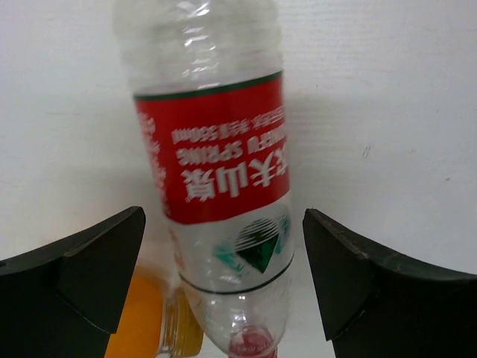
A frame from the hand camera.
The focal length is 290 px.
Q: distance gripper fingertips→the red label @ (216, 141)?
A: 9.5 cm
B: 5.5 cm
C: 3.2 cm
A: B
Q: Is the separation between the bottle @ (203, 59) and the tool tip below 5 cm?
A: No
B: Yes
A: A
